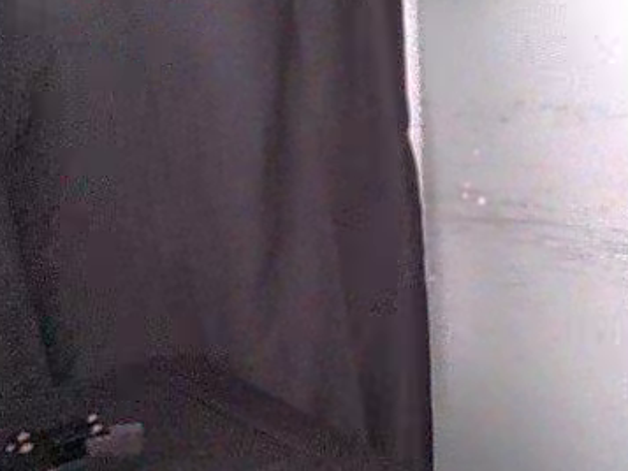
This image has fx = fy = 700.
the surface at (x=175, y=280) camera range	89.7 cm
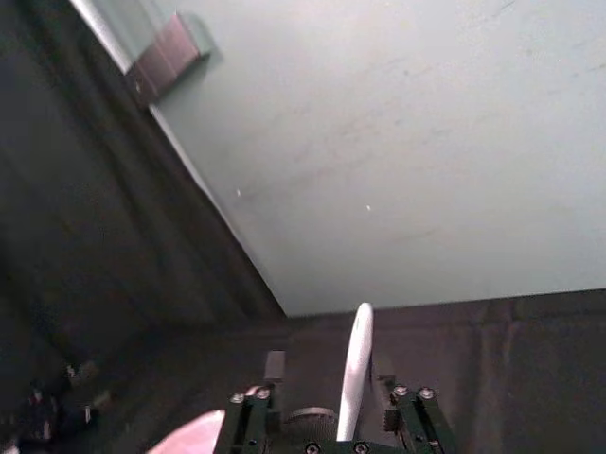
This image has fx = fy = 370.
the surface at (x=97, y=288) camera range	90.3 cm
